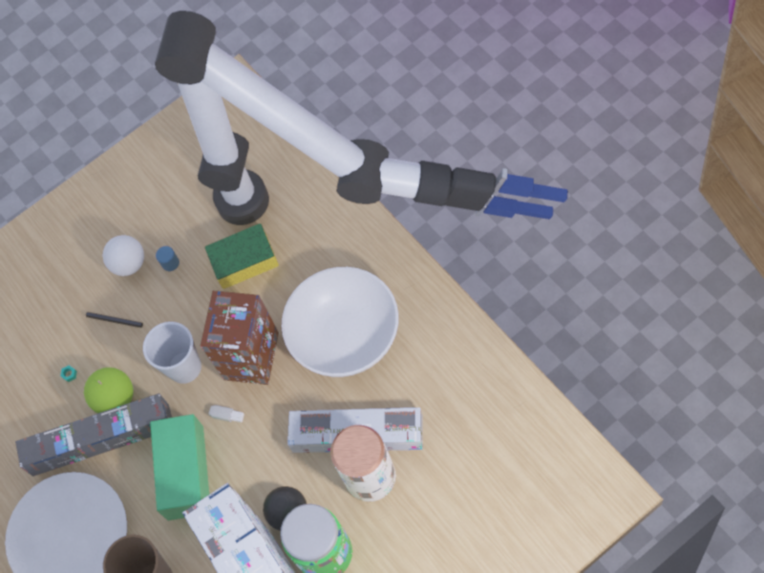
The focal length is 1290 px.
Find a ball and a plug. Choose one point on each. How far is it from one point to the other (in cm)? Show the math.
Ball: pixel (281, 504), depth ≈ 160.8 cm
Plug: pixel (225, 413), depth ≈ 171.4 cm
Gap in the image plane ≈ 13.1 cm
Depth gap = 171.4 - 160.8 = 10.6 cm
Straight-line distance = √(gap in the image plane² + depth gap²) = √(13.1² + 10.6²) = 16.9 cm
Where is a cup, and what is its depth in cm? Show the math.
Pixel: (173, 351)
Edges: (152, 329), (197, 374)
Size in pixels = √((197 - 152)² + (374 - 329)²) = 64 px
True size ≈ 8.7 cm
Distance = focal length × true size / size in pixels = 1290 × 8.7 / 64 = 175.4 cm
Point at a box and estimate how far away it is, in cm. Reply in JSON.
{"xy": [240, 337], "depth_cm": 162.8}
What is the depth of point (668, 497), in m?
2.536
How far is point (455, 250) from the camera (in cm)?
281.3
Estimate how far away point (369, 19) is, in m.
3.093
